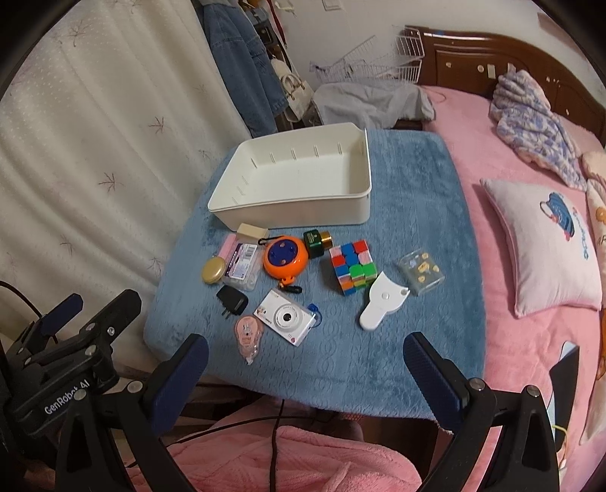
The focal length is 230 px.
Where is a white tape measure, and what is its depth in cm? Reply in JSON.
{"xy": [380, 302], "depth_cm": 31.2}
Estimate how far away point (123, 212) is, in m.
0.402
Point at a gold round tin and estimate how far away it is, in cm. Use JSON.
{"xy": [214, 271], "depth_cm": 38.9}
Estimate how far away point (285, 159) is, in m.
0.552
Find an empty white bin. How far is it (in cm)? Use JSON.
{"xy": [299, 181], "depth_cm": 50.3}
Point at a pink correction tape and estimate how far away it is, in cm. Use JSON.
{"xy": [248, 334], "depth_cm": 35.1}
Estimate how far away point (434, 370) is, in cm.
7.5
